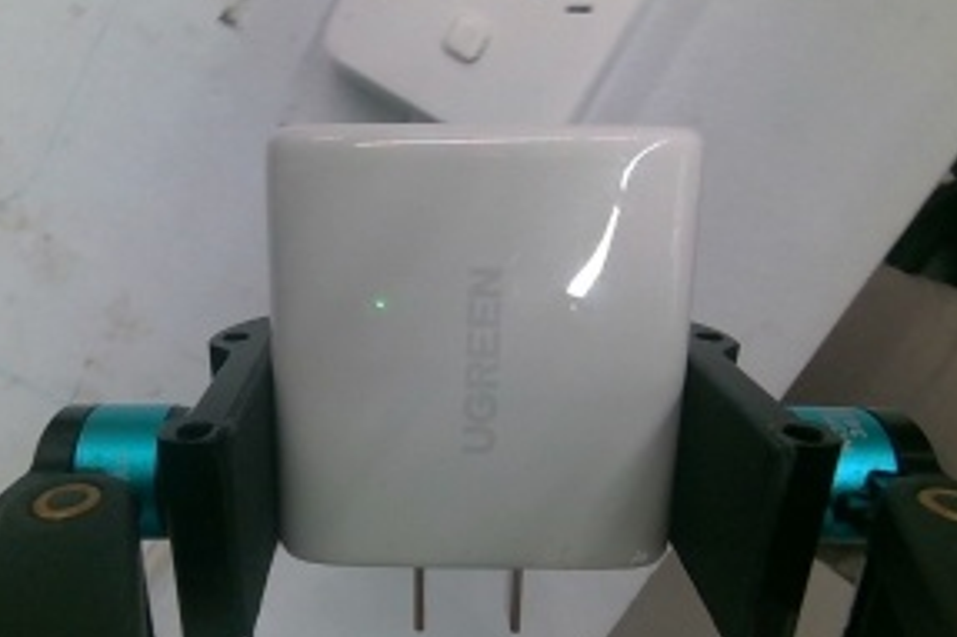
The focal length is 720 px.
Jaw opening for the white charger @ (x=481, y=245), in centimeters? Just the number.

5.0

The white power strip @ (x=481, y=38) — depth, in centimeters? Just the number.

23.5

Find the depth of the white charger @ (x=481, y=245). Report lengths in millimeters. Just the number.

84

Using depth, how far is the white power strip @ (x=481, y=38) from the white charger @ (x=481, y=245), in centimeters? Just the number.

17.8

